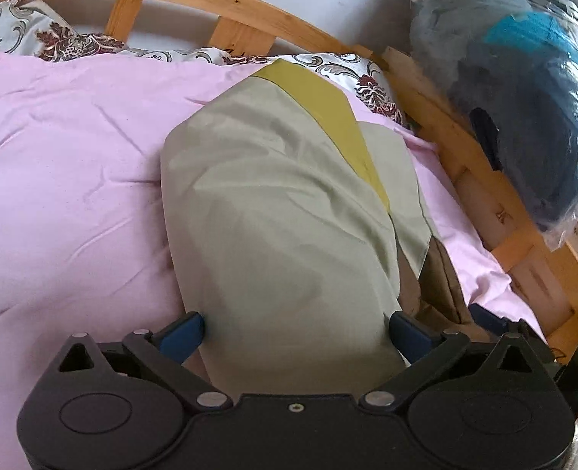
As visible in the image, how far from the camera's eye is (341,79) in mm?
438

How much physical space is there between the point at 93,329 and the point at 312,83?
26.0 cm

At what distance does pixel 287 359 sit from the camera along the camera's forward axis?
128mm

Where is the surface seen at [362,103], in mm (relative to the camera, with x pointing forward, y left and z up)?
(414, -116, 210)

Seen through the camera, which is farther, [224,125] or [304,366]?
[224,125]

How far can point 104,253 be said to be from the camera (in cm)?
17.8

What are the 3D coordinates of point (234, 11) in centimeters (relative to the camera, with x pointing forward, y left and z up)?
(38.6, 9.9, 39.6)

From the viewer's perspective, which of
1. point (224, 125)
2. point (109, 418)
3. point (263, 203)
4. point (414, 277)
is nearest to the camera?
point (109, 418)

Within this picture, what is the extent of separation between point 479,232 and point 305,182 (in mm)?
434

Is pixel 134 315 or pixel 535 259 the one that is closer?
pixel 134 315

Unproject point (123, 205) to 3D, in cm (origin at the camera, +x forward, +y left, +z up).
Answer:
(20.8, 13.7, 2.6)

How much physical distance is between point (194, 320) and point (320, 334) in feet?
0.204

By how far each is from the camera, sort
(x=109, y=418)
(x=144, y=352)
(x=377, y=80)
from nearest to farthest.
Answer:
(x=109, y=418) → (x=144, y=352) → (x=377, y=80)

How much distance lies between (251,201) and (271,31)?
0.468 meters

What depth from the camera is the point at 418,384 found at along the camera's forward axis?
62 millimetres

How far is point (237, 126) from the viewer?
19.2 cm

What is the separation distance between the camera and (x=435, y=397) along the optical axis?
0.179 ft

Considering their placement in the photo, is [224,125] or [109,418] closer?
[109,418]

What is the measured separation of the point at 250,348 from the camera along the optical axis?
0.134 metres

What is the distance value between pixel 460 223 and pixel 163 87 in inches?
18.66

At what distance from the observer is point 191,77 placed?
0.351 metres

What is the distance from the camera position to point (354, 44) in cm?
59.8

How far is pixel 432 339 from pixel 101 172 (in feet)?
0.871
